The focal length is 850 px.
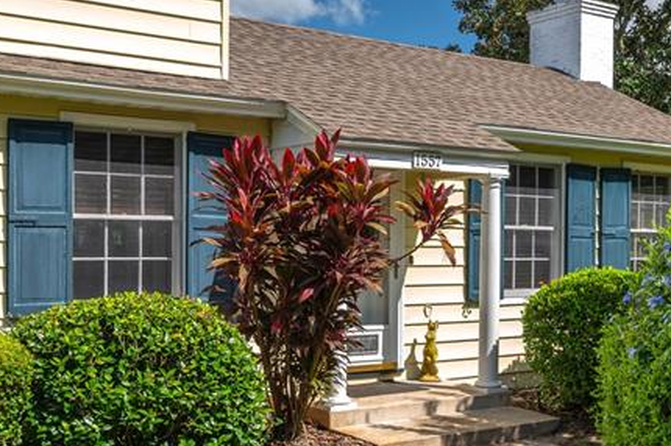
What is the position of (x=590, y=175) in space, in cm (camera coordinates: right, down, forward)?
(321, -59, 1075)

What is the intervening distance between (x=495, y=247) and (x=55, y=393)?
16.1ft

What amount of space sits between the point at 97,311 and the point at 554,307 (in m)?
4.69

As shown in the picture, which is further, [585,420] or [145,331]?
[585,420]

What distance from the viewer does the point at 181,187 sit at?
24.2 feet

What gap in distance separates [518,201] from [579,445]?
3608 mm

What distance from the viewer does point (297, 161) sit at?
6562 mm

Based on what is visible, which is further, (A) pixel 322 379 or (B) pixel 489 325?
(B) pixel 489 325

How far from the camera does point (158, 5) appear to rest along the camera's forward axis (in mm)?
7759

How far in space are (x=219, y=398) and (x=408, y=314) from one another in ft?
13.3

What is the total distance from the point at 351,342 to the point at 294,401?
2.19 feet

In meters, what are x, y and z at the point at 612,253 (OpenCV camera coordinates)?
(3.55, 0.40, 10.93)

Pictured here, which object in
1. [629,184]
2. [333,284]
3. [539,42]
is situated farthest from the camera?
[539,42]

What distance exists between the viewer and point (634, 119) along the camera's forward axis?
12.4 m

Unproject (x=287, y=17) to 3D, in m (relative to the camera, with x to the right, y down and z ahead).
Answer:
(-0.73, -3.17, 13.38)

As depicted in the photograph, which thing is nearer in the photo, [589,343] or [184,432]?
[184,432]

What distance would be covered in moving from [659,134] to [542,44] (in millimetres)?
3909

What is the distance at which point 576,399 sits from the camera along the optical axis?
26.9 feet

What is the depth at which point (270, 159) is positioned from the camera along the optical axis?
648 centimetres

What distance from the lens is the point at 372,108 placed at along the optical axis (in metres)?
9.03

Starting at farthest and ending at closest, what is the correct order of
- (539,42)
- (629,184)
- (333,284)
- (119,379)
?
(539,42) → (629,184) → (333,284) → (119,379)

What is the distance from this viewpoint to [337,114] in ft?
27.0

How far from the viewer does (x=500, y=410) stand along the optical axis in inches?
327
